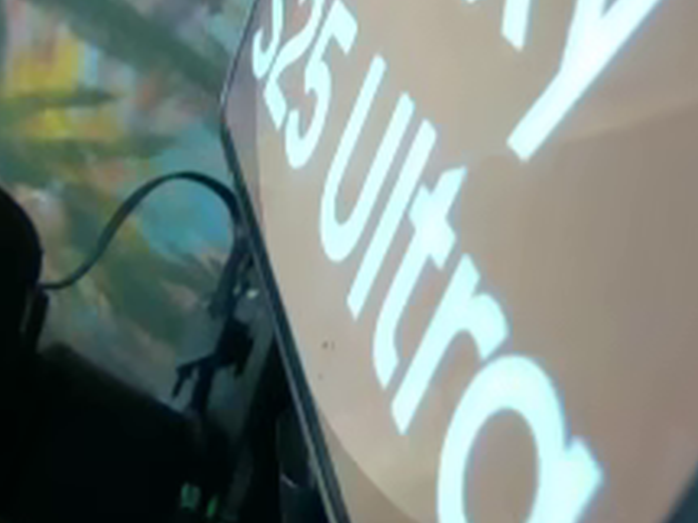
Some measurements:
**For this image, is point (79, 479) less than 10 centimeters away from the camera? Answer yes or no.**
no

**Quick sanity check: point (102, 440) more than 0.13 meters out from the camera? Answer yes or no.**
yes

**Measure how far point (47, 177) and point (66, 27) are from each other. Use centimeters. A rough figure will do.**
29 centimeters

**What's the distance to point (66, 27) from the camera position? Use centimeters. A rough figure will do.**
106 centimeters

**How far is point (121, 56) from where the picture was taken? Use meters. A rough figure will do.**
1.08 meters

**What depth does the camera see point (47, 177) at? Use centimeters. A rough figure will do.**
130 centimeters

